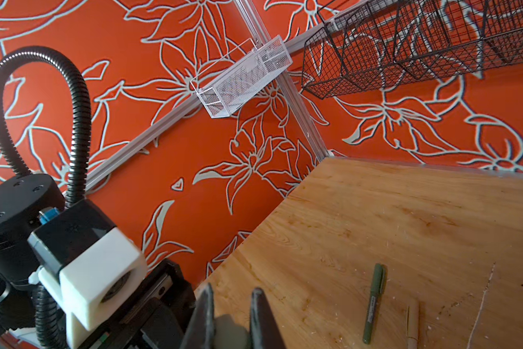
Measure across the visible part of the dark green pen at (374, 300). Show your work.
Actual size ~ 13.1 cm
Opposite edges: (368, 343), (381, 264)
Apparent size = sqrt((381 - 368)**2 + (343 - 264)**2) = 80 px
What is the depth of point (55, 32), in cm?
65.9
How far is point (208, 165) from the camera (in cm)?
83.5
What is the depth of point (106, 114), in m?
0.71
